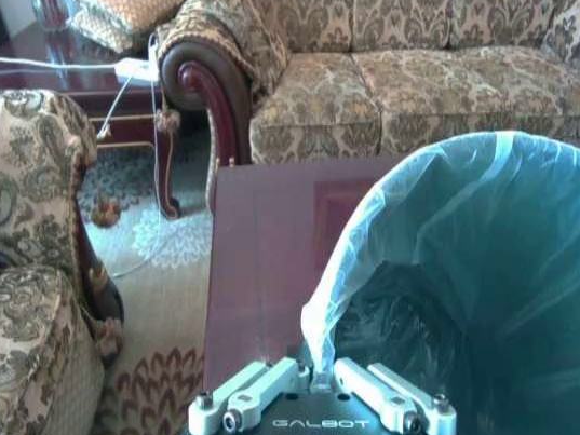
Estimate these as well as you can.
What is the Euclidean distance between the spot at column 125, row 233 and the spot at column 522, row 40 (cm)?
about 209.5 cm
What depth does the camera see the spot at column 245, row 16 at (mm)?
about 1371 mm
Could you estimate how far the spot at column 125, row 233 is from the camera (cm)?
about 156.2 cm
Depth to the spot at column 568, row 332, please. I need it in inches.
about 9.8 in
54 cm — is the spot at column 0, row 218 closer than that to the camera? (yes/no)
no
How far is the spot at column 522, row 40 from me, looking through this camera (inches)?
about 72.4 in
